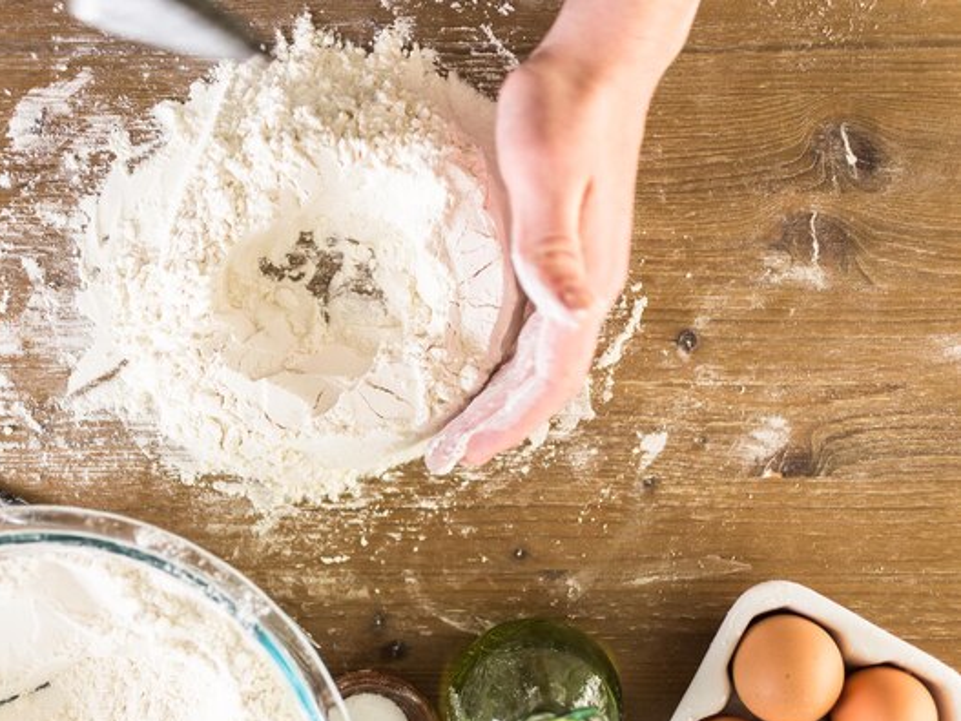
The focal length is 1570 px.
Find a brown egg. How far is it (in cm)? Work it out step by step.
Position in the image: (788, 670)
Edge pixels: (750, 628), (825, 714)
Size in the image = sqrt((825 - 750)^2 + (714 - 628)^2) = 114 px
Physical size ≈ 4.5 cm
Depth = focal length * physical size / size in the image = 1570 * 4.5 / 114 = 62.0 cm
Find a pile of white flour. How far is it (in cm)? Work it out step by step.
Position in the image: (299, 269)
Edge pixels: (183, 473), (427, 57)
Size in the image = sqrt((427 - 183)^2 + (473 - 57)^2) = 482 px
Physical size ≈ 20.1 cm
Depth = focal length * physical size / size in the image = 1570 * 20.1 / 482 = 65.5 cm
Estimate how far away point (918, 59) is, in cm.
66.8
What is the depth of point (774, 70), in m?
0.669
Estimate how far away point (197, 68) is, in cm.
67.0
